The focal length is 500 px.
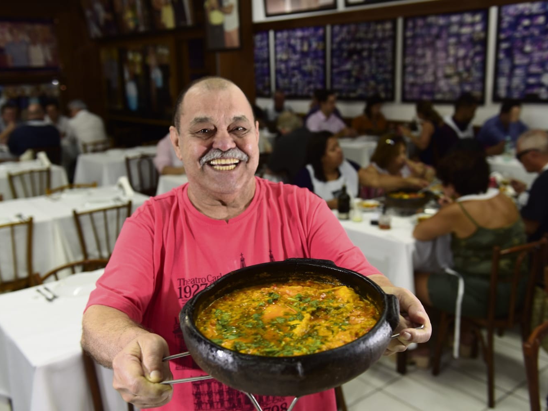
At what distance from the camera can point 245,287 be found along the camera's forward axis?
116 centimetres

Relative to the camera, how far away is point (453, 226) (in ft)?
9.64

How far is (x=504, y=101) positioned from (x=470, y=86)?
0.57 metres

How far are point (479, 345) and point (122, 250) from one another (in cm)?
299

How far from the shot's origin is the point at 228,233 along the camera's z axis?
139cm

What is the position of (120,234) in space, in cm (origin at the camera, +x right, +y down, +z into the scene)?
(-41, 8, 133)

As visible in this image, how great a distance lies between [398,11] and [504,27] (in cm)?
146

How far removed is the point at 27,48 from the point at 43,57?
0.35m

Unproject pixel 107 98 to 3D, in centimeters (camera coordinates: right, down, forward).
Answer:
(-376, -241, 1127)

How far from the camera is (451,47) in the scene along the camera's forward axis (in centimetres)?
683

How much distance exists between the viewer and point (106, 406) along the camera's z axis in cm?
203

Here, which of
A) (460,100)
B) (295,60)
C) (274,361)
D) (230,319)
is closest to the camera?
(274,361)

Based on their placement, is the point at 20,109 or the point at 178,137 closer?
the point at 178,137

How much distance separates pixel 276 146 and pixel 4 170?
3.25 m

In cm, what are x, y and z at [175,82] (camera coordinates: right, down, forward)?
(-173, -215, 875)

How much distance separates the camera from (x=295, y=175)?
4356 millimetres

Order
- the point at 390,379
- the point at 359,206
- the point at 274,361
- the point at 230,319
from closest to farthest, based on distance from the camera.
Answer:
the point at 274,361
the point at 230,319
the point at 390,379
the point at 359,206

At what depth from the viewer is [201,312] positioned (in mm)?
1040

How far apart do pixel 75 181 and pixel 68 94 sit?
192 inches

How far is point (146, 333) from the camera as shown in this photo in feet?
3.29

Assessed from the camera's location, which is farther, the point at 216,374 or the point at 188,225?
the point at 188,225

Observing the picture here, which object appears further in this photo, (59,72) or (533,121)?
(59,72)

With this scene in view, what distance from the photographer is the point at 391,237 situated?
315cm
